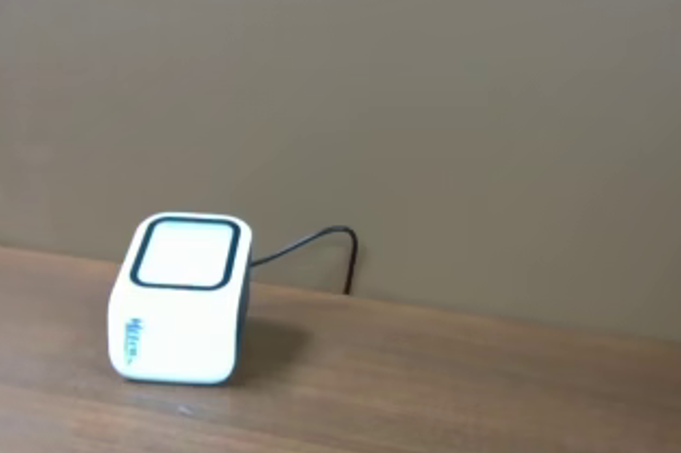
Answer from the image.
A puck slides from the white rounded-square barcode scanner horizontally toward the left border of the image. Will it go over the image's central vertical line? No.
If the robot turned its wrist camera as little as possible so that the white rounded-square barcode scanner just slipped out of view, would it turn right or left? Right.
